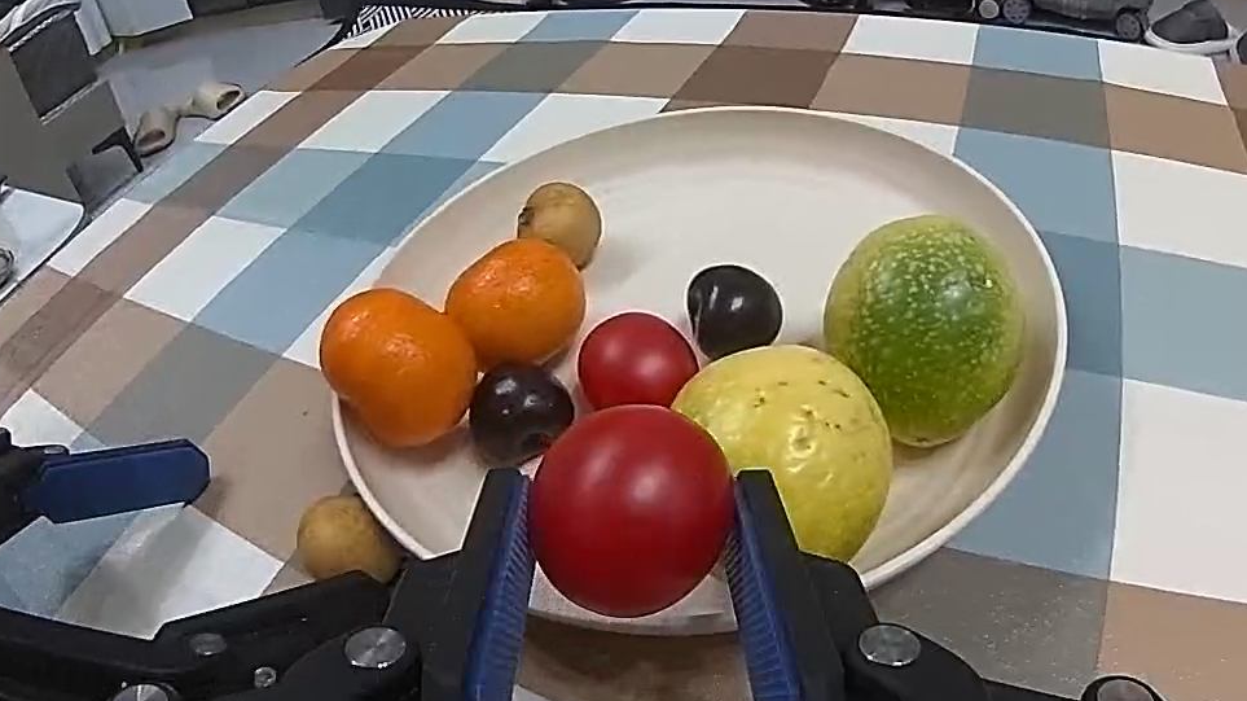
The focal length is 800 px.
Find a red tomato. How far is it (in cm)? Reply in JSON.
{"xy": [636, 486], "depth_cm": 11.7}
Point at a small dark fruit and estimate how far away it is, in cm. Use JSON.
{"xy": [521, 411], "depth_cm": 21.3}
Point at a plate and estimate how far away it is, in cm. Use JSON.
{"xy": [780, 195], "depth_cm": 29.2}
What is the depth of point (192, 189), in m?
0.430
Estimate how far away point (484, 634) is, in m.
0.085
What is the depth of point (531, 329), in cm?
22.8
